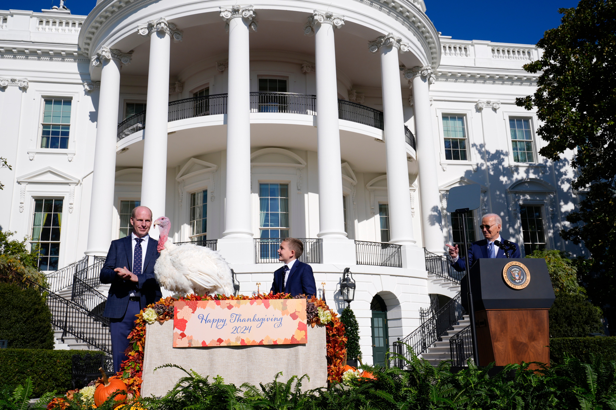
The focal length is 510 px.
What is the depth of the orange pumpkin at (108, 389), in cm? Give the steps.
Endpoints: (99, 367), (99, 405)
Physical span ≈ 30.8 cm
Apparent span = 405 - 367 = 38 px
Distance = focal length × physical span / apparent span = 510 × 30.8 / 38 = 413.4 cm
